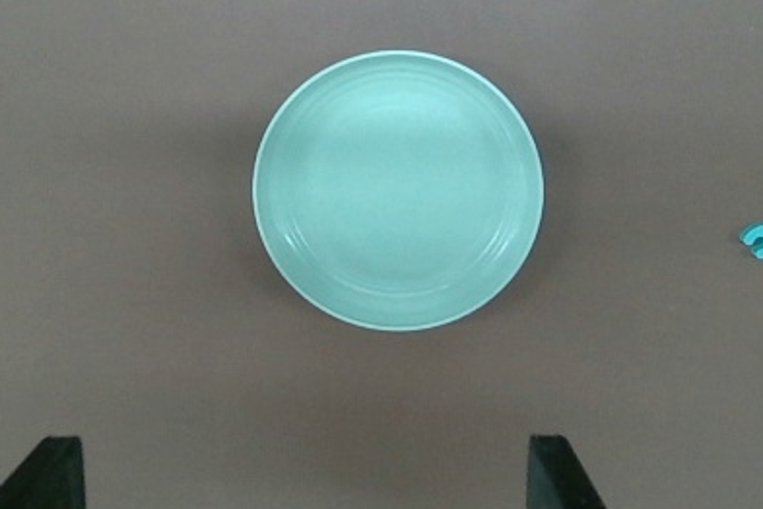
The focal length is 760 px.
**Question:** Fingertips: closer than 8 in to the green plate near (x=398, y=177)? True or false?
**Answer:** false

